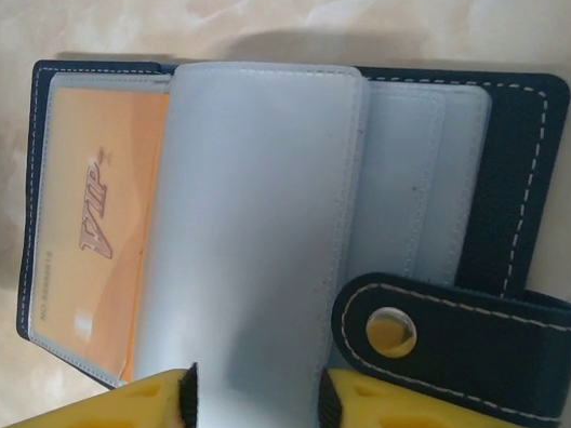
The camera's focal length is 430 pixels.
Input: Does the orange-yellow plastic credit card at column 98, row 225 appear somewhere other than left of the photo's centre?
A) no
B) yes
Output: A
Input: Suppose a robot must pull the orange-yellow plastic credit card at column 98, row 225, not push it, so it ends up further off-centre in the image. Which side of the orange-yellow plastic credit card at column 98, row 225 should the gripper hold, left or right?
A) left
B) right
Output: A
Input: To get the card holder at column 526, row 182 centred in the shot as soon as possible, should the camera turn left or right?
A) right
B) left
Output: A
